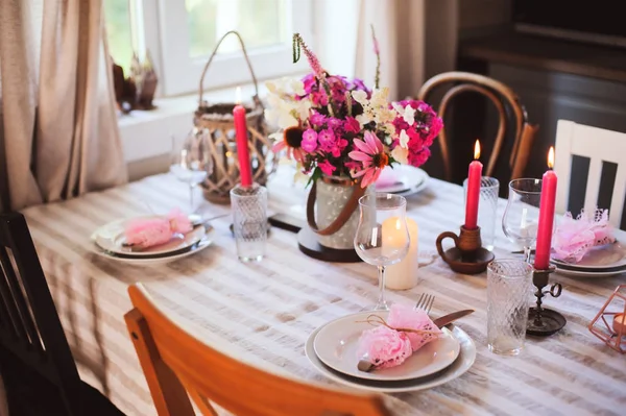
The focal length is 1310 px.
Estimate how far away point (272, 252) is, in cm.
255.3
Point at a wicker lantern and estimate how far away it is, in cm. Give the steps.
Pixel: (227, 139)
Edges: (227, 201), (230, 32)
Size in the image = sqrt((230 - 227)^2 + (201 - 32)^2) = 169 px
Physical size: about 36.5 cm
Distance = focal length * physical size / size in the image = 1310 * 36.5 / 169 = 282.9 cm
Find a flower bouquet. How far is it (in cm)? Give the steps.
Pixel: (344, 138)
Edges: (296, 33), (351, 248)
Size in the image = sqrt((351 - 296)^2 + (248 - 33)^2) = 222 px
Physical size: about 41.0 cm
Distance = focal length * physical size / size in the image = 1310 * 41.0 / 222 = 241.9 cm
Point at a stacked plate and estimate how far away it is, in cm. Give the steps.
Pixel: (394, 378)
Edges: (305, 347), (472, 364)
Size in the image = sqrt((472 - 305)^2 + (364 - 347)^2) = 168 px
Physical size: about 26.8 cm
Distance = focal length * physical size / size in the image = 1310 * 26.8 / 168 = 209.0 cm
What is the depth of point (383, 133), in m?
2.408
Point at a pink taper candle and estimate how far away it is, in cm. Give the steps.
Pixel: (546, 216)
Edges: (542, 269), (552, 147)
Size in the image = sqrt((552 - 542)^2 + (269 - 147)^2) = 122 px
Physical size: about 20.7 cm
Distance = focal length * physical size / size in the image = 1310 * 20.7 / 122 = 222.3 cm
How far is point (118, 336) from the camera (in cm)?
236.9
